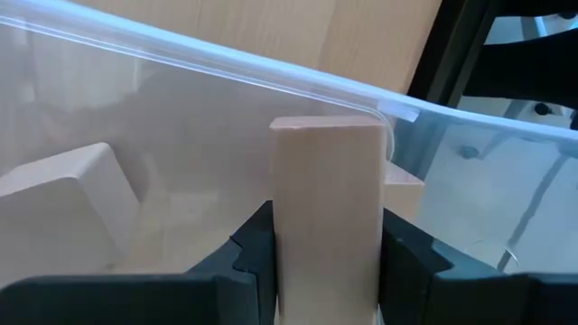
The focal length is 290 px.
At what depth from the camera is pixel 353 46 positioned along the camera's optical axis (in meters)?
0.113

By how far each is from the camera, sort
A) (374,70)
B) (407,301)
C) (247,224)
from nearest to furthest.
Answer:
(407,301), (247,224), (374,70)

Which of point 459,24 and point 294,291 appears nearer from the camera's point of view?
point 294,291

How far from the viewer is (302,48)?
0.357 ft

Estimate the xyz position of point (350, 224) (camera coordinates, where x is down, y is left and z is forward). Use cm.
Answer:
(1.4, -1.4, 6.9)

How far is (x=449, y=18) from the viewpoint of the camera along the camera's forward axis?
12.2cm

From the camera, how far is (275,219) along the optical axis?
7.0 cm

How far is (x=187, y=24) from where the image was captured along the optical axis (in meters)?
0.098

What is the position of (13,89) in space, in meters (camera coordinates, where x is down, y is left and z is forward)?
(-0.025, 0.091, 0.094)

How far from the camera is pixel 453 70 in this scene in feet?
0.432

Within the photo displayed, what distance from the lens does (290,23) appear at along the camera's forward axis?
0.104 m

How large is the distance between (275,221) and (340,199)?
0.054ft

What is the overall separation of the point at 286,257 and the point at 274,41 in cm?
7.6

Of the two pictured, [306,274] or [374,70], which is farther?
[374,70]

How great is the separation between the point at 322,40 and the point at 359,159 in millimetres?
64

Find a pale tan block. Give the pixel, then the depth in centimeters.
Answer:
(327, 199), 6.8 centimeters

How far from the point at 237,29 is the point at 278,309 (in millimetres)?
90

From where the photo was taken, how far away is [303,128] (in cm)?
6.4
